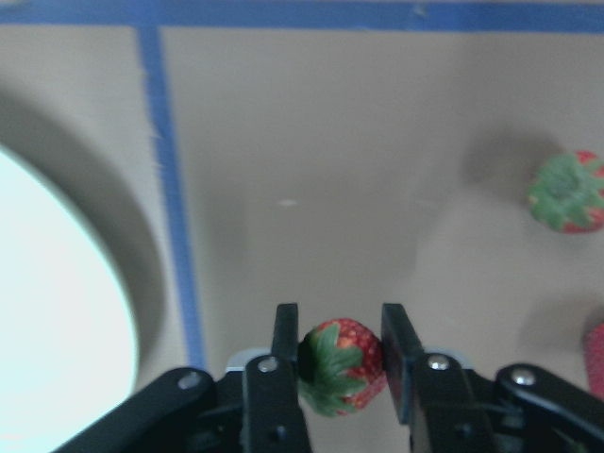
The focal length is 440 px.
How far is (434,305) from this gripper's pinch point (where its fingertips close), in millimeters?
72

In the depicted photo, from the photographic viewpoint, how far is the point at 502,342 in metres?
0.22

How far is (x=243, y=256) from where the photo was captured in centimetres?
20.3

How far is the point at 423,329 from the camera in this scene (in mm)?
218

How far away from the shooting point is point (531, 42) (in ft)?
0.53

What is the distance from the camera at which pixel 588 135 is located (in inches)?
6.95

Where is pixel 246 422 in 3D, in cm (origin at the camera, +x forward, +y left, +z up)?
(8.3, 1.2, -3.7)

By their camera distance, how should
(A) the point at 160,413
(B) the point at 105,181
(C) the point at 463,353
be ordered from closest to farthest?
(A) the point at 160,413 → (B) the point at 105,181 → (C) the point at 463,353

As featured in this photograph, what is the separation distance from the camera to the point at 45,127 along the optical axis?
0.18 m

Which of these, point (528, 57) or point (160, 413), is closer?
point (160, 413)

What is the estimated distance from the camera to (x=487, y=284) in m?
0.21

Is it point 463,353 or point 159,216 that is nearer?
point 159,216

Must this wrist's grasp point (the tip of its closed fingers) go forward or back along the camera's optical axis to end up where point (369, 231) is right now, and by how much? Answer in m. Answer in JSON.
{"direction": "forward", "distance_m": 0.037}

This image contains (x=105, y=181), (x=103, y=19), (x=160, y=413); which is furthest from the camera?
(x=105, y=181)

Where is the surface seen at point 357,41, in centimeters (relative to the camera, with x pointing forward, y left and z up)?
(16.3, -1.8, 6.8)

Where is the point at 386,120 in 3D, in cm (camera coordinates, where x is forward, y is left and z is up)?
(17.5, -3.0, 4.2)

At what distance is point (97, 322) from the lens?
8.19 inches

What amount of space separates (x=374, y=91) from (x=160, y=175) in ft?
0.31

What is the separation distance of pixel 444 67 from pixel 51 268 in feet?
0.62

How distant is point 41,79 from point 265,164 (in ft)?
0.30

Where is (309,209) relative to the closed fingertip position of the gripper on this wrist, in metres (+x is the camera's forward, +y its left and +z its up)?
(0.033, 0.012, 0.046)

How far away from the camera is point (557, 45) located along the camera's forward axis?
16.2 centimetres

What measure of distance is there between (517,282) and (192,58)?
17.2 centimetres

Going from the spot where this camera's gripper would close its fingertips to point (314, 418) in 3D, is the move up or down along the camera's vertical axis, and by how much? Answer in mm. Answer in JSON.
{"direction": "down", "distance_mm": 69}

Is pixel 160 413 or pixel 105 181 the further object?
pixel 105 181

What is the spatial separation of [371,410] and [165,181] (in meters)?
0.16

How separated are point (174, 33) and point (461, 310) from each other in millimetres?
174
